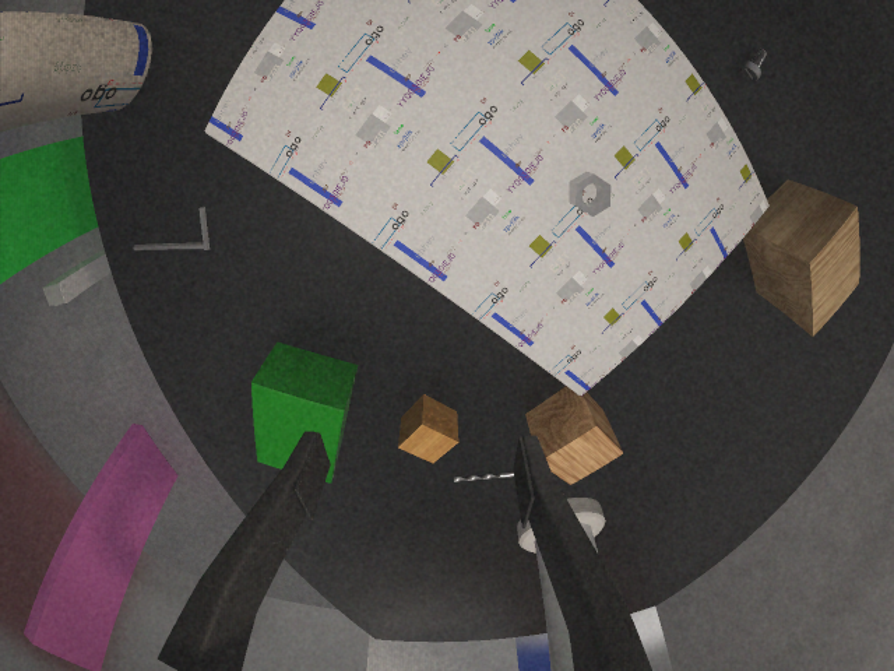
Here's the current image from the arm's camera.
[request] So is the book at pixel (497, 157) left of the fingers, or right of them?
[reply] right
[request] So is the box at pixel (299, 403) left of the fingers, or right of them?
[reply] left
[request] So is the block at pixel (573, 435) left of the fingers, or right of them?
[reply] right
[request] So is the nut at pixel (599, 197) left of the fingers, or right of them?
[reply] right
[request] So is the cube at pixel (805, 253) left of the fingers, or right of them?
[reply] right
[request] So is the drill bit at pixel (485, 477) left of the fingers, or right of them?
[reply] right
